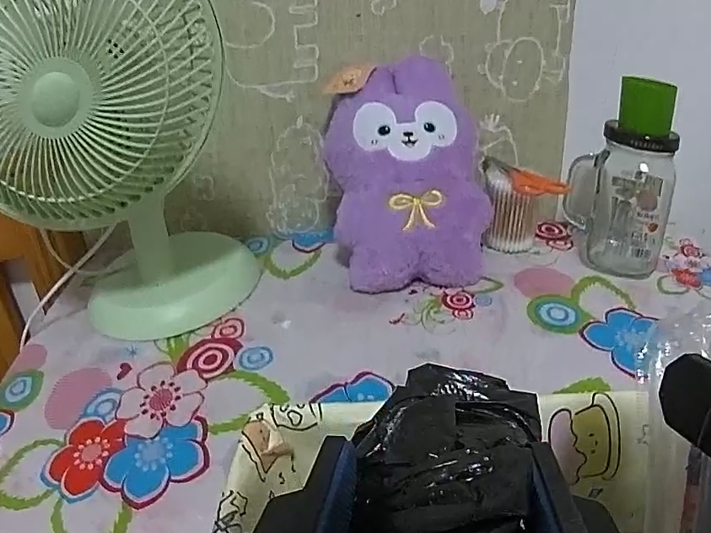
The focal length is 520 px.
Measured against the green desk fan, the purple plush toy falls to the right in the image.
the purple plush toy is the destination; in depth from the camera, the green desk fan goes farther
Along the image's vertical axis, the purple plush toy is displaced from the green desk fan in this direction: down.
